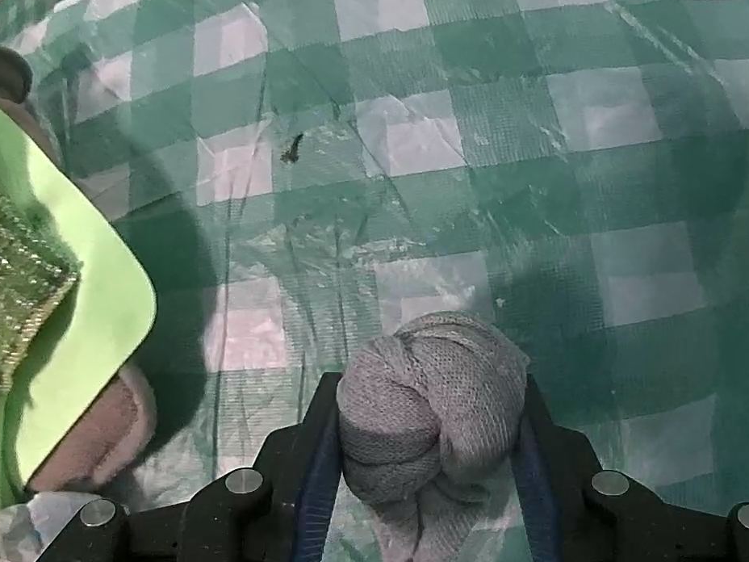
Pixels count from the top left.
Input: I'd like to know the width of the rolled grey sock.
Output: About 38 millimetres.
Input: I'm trying to figure out if the light green sheet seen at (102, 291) or the rolled grey sock is closer to the camera. Which?
Output: I'd say the rolled grey sock.
